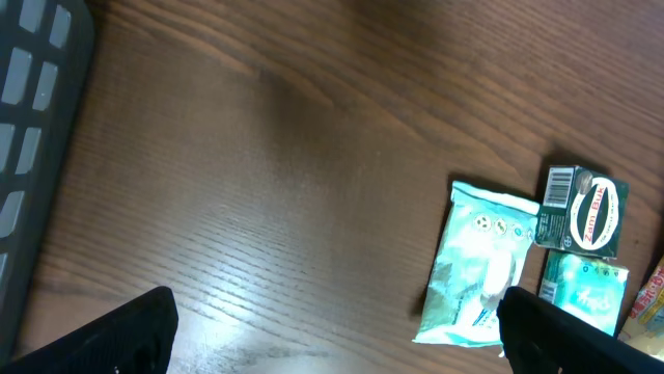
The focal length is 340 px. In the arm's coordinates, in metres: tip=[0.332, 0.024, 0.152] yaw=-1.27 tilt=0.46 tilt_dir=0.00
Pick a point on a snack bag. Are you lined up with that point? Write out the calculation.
Snack bag: pixel (584, 284)
Going straight down, the gripper lands at: (301, 228)
Gap right in the image ≈ 0.213 m
Gap up in the image ≈ -0.040 m
Image right, in the arm's axes = (cos(yaw), sin(yaw)) = (cos(-1.27), sin(-1.27)) = (0.296, -0.955)
Image up, in the arm's axes = (-sin(yaw), cos(yaw)) = (0.955, 0.296)
Move = gap right × image right + gap up × image up = 0.213 × (0.296, -0.955) + (-0.040) × (0.955, 0.296) = (0.025, -0.215) m
Target = tip + move = (0.332, 0.024) + (0.025, -0.215) = (0.357, -0.191) m
Length of the move = √(0.025² + (-0.215)²) = 0.216 m
Lined up (within 0.02 m)? 0.216 ≥ 0.02, so no
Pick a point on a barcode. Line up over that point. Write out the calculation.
Barcode: pixel (561, 175)
Going straight down, the gripper lands at: (301, 228)
Gap right in the image ≈ 0.197 m
Gap up in the image ≈ 0.042 m
Image right, in the arm's axes = (cos(yaw), sin(yaw)) = (cos(-1.27), sin(-1.27)) = (0.296, -0.955)
Image up, in the arm's axes = (-sin(yaw), cos(yaw)) = (0.955, 0.296)
Move = gap right × image right + gap up × image up = 0.197 × (0.296, -0.955) + 0.042 × (0.955, 0.296) = (0.098, -0.176) m
Target = tip + move = (0.332, 0.024) + (0.098, -0.176) = (0.430, -0.152) m
Length of the move = √(0.098² + (-0.176)²) = 0.201 m
Already lined up (within 0.02 m)? 0.201 ≥ 0.02, so no
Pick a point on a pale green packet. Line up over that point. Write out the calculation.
Pale green packet: pixel (492, 222)
Going straight down, the gripper lands at: (301, 228)
Gap right in the image ≈ 0.136 m
Gap up in the image ≈ 0.007 m
Image right, in the arm's axes = (cos(yaw), sin(yaw)) = (cos(-1.27), sin(-1.27)) = (0.296, -0.955)
Image up, in the arm's axes = (-sin(yaw), cos(yaw)) = (0.955, 0.296)
Move = gap right × image right + gap up × image up = 0.136 × (0.296, -0.955) + 0.007 × (0.955, 0.296) = (0.047, -0.128) m
Target = tip + move = (0.332, 0.024) + (0.047, -0.128) = (0.379, -0.104) m
Length of the move = √(0.047² + (-0.128)²) = 0.136 m
Already lined up (within 0.02 m)? 0.136 ≥ 0.02, so no
